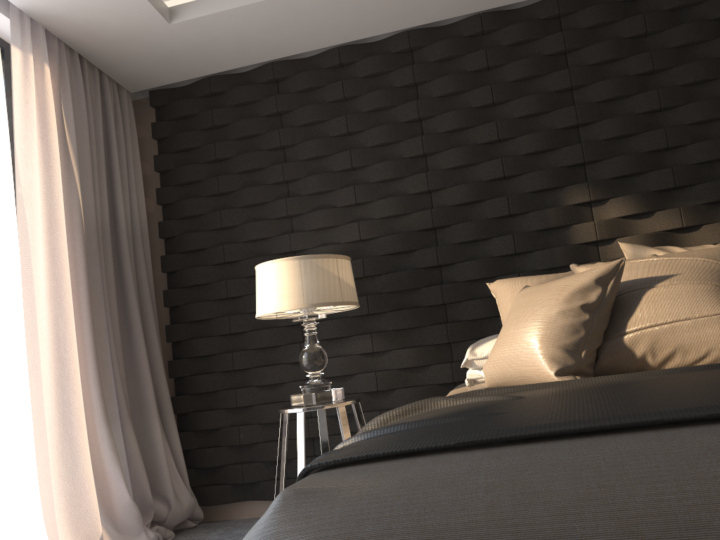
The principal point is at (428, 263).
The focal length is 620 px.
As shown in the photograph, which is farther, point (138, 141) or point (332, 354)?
point (138, 141)

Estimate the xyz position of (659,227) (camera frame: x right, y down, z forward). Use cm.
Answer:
(111, -18, 298)

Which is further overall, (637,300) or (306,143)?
(306,143)

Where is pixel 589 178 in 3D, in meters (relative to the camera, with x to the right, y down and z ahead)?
(0.81, -0.43, 3.10)

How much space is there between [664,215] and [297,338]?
199 cm

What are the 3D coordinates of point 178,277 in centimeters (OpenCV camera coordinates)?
(-142, 8, 352)

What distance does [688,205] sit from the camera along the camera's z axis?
2981mm

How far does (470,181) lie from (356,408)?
1302mm

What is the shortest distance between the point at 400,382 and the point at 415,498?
2168mm

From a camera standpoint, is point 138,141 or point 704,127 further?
point 138,141

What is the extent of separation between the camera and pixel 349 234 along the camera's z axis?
3.31 meters

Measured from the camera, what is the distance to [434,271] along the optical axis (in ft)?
10.6

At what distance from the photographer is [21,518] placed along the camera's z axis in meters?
2.44

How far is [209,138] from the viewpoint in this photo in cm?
358

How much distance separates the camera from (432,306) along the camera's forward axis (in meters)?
3.19

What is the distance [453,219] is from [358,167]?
1.99ft

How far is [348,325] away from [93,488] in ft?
4.42

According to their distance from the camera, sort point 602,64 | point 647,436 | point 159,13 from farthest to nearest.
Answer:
1. point 602,64
2. point 159,13
3. point 647,436

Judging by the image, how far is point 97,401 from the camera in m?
2.76

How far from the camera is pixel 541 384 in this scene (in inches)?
67.3

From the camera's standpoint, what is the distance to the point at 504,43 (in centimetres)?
324

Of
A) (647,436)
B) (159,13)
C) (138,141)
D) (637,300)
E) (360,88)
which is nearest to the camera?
(647,436)

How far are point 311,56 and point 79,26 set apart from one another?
45.1 inches
